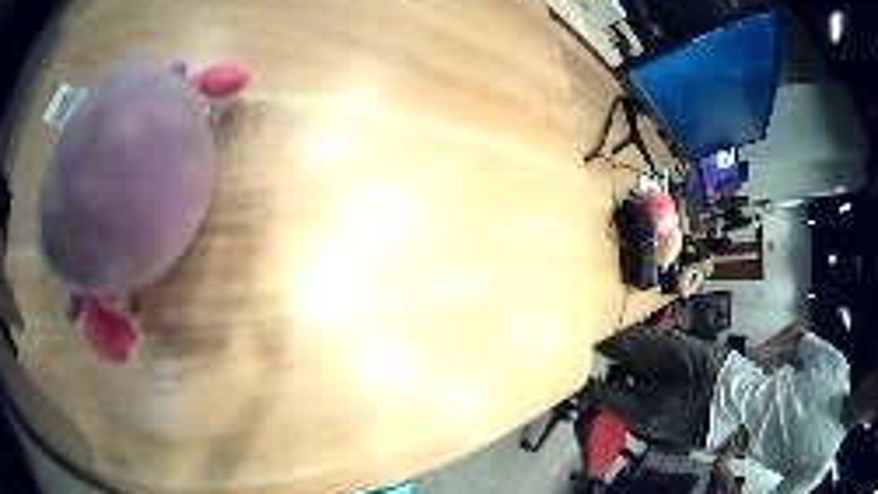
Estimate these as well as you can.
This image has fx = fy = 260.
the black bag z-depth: 49.6 centimeters
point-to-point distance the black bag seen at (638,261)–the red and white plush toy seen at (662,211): 18.5 centimeters
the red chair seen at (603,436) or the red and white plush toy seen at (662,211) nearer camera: the red and white plush toy
